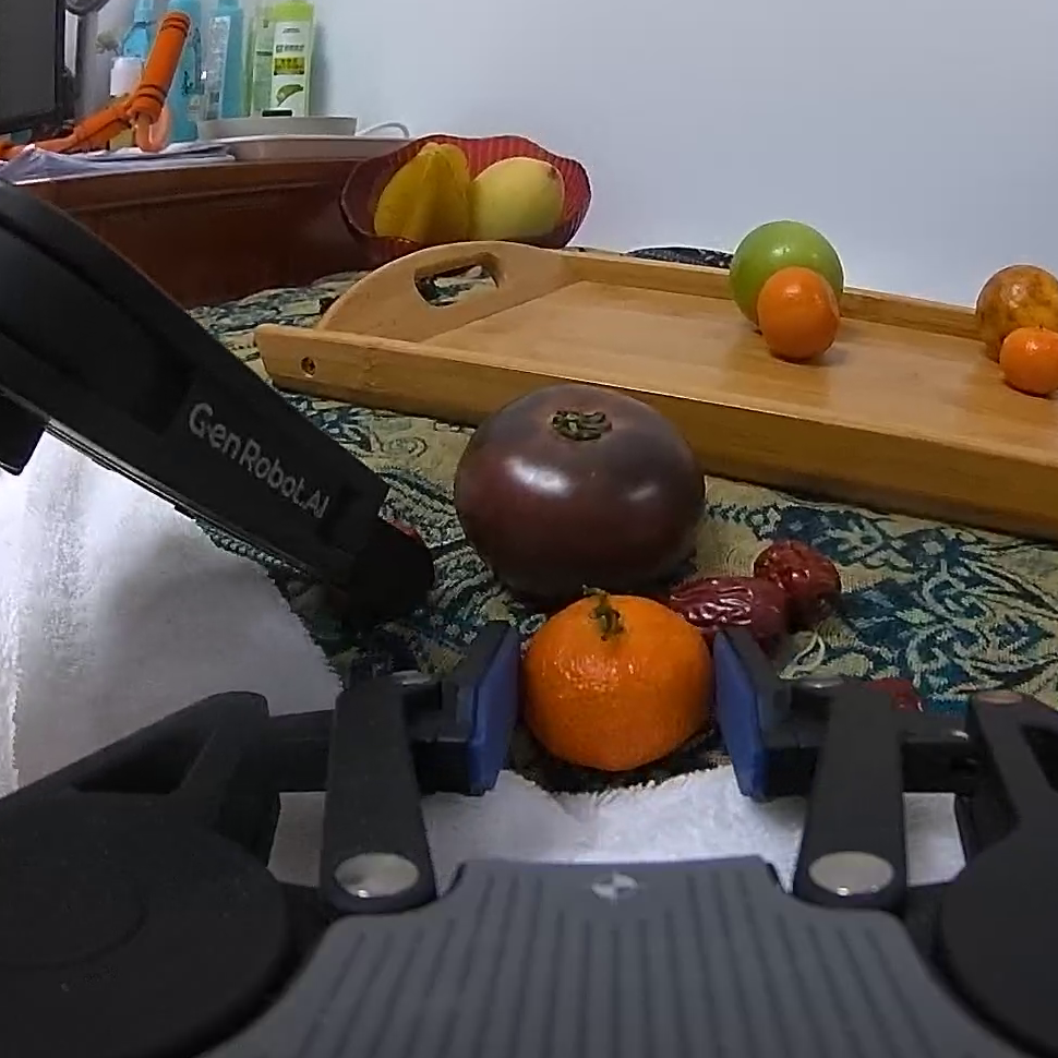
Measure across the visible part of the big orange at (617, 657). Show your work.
True size ≈ 3.0 cm
Opposite edges: (611, 770), (621, 597)
Apparent size = √((621 - 611)² + (770 - 597)²) = 173 px
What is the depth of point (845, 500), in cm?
25.5
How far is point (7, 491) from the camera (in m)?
0.228
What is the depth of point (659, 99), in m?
0.814
